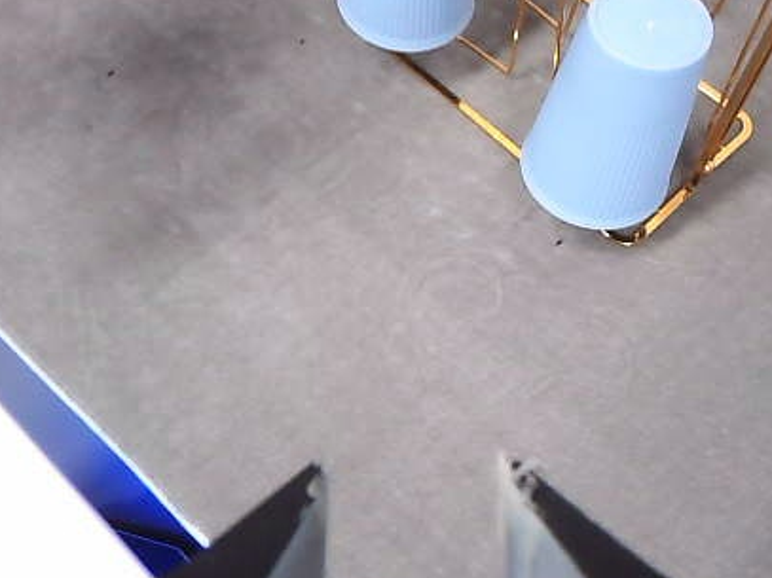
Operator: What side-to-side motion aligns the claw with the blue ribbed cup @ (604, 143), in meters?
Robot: Right 0.084m.
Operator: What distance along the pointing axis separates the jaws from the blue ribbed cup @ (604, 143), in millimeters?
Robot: Approximately 307mm.
